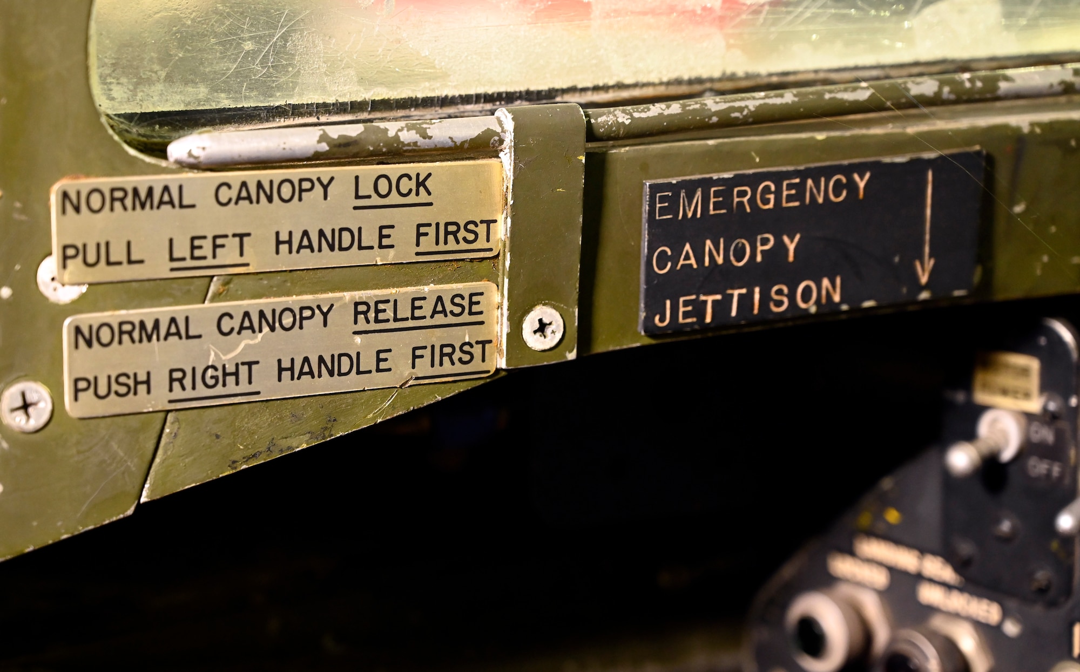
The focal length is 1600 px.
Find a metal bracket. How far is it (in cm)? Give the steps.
Pixel: (542, 229)
Edges: (533, 365), (546, 106)
Span in the image = sqrt((546 - 533)**2 + (365 - 106)**2) = 259 px
Physical span ~ 4.8 cm
Depth = focal length * physical span / span in the image = 1600 * 4.8 / 259 = 29.7 cm
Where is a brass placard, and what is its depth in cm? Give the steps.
Pixel: (274, 221)
Edges: (54, 233), (501, 208)
Span in the image = sqrt((501 - 54)**2 + (233 - 208)**2) = 448 px
Physical span ~ 7.9 cm
Depth = focal length * physical span / span in the image = 1600 * 7.9 / 448 = 28.2 cm
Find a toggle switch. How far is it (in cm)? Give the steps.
Pixel: (988, 442)
Edges: (946, 469), (1025, 417)
Span in the image = sqrt((1025 - 946)**2 + (469 - 417)**2) = 95 px
Physical span ~ 2.3 cm
Depth = focal length * physical span / span in the image = 1600 * 2.3 / 95 = 38.7 cm
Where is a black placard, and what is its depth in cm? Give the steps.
Pixel: (808, 241)
Edges: (642, 264), (979, 215)
Span in the image = sqrt((979 - 642)**2 + (264 - 215)**2) = 341 px
Physical span ~ 6.8 cm
Depth = focal length * physical span / span in the image = 1600 * 6.8 / 341 = 31.9 cm
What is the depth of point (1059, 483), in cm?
38.7
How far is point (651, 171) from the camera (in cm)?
30.4
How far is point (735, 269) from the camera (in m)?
0.31
